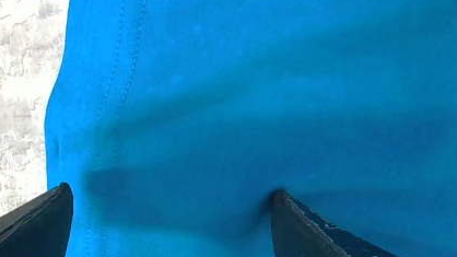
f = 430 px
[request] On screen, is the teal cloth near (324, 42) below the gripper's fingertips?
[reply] No.
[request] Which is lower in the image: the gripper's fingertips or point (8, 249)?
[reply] Point (8, 249) is lower in the image.
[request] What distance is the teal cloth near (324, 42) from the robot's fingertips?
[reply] It measures 7.2 centimeters.
